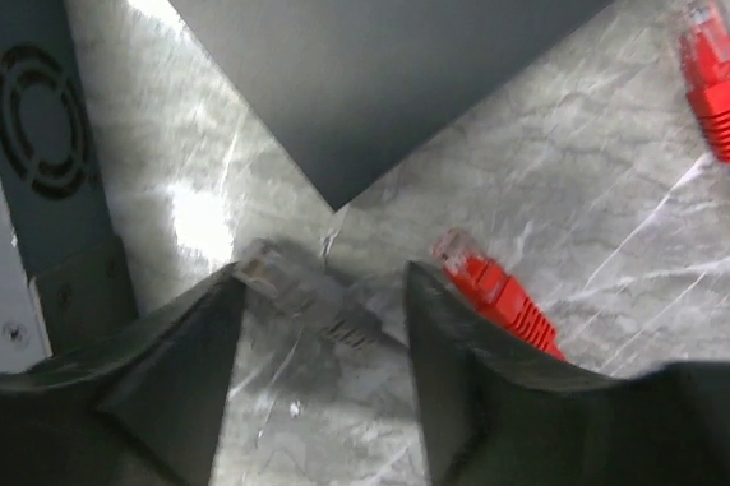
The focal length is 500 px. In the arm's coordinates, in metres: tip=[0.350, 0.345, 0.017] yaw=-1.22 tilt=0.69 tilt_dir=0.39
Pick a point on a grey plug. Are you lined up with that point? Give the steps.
Grey plug: at (305, 294)
Going straight down, the gripper lands at: (322, 276)
Gap right in the image ≈ -0.003 m
Gap up in the image ≈ 0.000 m
Image right, in the arm's axes = (cos(yaw), sin(yaw)) = (cos(-1.22), sin(-1.22)) = (0.344, -0.939)
Image up, in the arm's axes = (-sin(yaw), cos(yaw)) = (0.939, 0.344)
Move = gap right · image right + gap up · image up = -0.003 · (0.344, -0.939) + 0.000 · (0.939, 0.344) = (-0.001, 0.003) m
Goal = tip + move = (0.350, 0.345) + (-0.001, 0.003) = (0.349, 0.348) m
Distance to move = √((-0.001)² + 0.003²) = 0.003 m
Lined up (within 0.02 m)? 0.003 < 0.02, so yes
